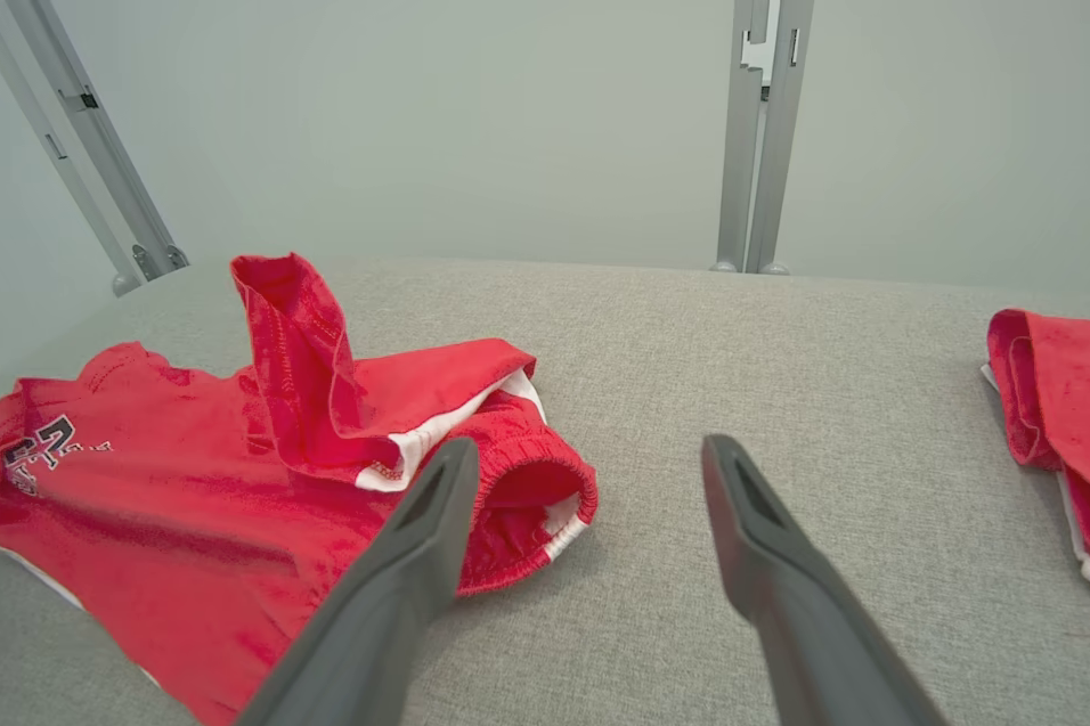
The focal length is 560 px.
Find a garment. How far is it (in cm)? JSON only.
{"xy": [190, 491], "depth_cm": 26.2}
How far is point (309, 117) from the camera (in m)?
0.791
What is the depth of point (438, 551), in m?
0.084
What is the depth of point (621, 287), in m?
0.454
